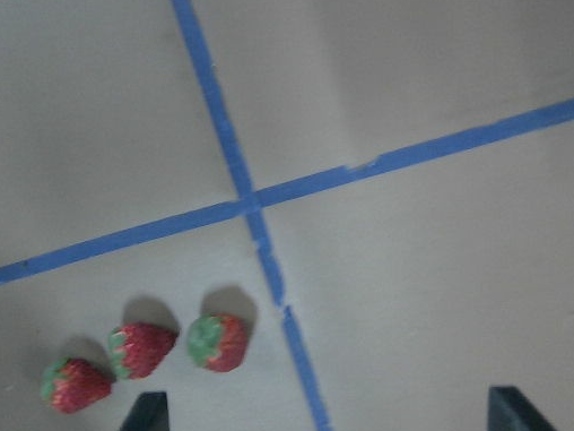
How far away does point (224, 105) sit from the point where this was shot, in centimeters?
=> 26.4
Report the depth value at point (255, 114). Use centimeters.
=> 26.3
What's the distance from my viewpoint to point (3, 375), in centimeters?
=> 33.0
nearer the camera? point (274, 290) or point (272, 41)
=> point (272, 41)
How far is point (225, 246) from where the picture was taken, in centimeters?
=> 28.7
what depth is point (86, 35) at
Use centimeters.
=> 25.9
